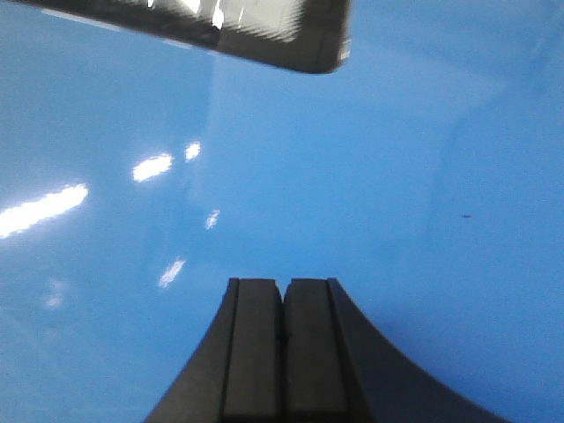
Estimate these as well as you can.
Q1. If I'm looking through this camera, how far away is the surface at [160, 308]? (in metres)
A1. around 0.225 m

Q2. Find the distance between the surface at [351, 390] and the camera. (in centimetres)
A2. around 7.2 cm

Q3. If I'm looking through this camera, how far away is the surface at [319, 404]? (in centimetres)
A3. around 7.1 cm

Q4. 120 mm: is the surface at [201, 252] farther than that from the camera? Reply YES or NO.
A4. YES

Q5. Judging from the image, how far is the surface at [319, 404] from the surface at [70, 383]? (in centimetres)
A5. around 18.6 cm

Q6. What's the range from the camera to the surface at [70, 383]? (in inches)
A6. around 8.3 in

